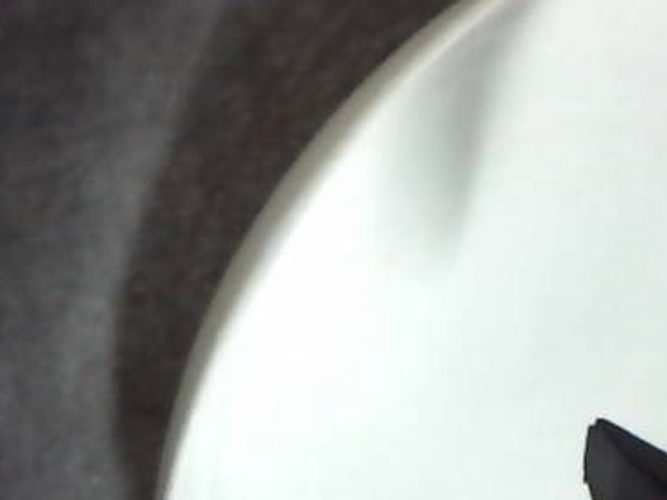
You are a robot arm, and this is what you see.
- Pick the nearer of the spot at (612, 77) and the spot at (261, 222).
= spot at (261, 222)
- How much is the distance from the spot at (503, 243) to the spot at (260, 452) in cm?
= 6.3
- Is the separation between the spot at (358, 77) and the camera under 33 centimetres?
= yes
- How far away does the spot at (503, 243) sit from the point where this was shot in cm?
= 16.5
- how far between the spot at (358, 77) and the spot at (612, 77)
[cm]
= 5.4
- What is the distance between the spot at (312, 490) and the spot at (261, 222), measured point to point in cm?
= 6.0
